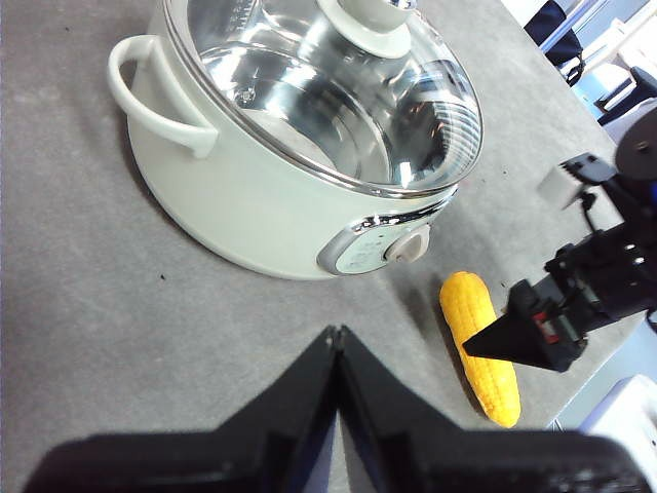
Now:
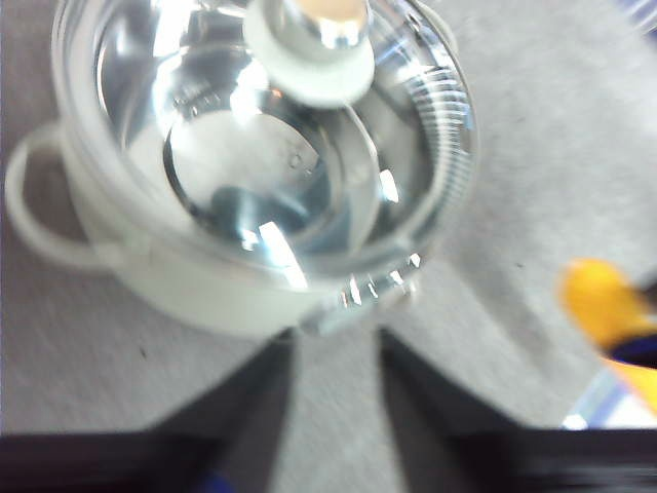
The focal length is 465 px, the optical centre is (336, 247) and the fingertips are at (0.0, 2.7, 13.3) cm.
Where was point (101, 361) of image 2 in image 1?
[123, 274]
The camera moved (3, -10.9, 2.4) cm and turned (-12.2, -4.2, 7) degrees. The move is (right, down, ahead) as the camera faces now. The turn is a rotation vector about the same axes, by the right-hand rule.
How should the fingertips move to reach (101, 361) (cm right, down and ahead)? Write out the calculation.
Match in image 1: (123, 274)
Lens distortion: small
Without the rotation = (123, 274) rotated by (12.2, 4.2, -7) degrees = (161, 199)
Shift in y = 199 - 361 = -162 px
Pixels from centre = 199 - 247 = -48 px
Depth = (focal length * move down - pixels from centre * move ahead) / shift = (465 * (-10.9) - (-48) * 2.4) / (-162) = (-5068.5 - (-115.2)) / (-162) = -4953.3 / (-162) = 30.6 cm
Right of the camera ~ -15.3 cm
Down from the camera ~ 7.4 cm
From the fingertips = (right, down, depth) - fingertips = (-15.3, 7.4, 30.6) - (0.0, 2.7, 13.3) = (-15.3, 4.7, 17.3) cm
Between the fingers? no
